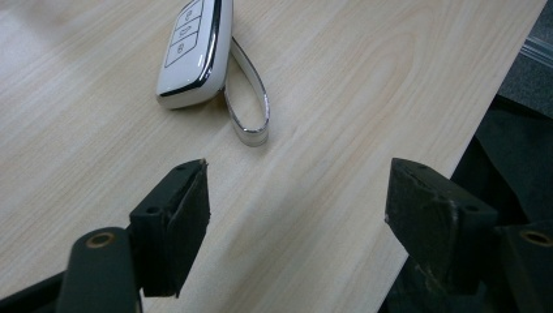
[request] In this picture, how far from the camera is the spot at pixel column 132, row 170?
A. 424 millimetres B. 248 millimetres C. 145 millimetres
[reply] C.
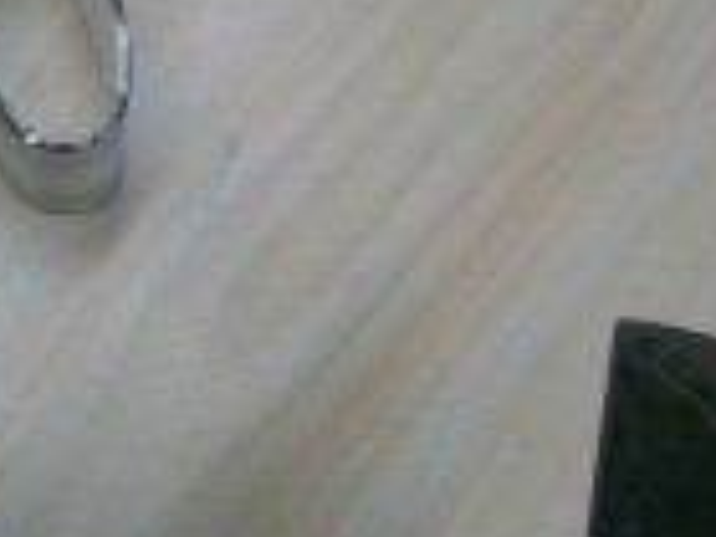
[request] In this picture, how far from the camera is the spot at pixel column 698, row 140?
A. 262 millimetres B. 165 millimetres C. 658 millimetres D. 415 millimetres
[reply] B.
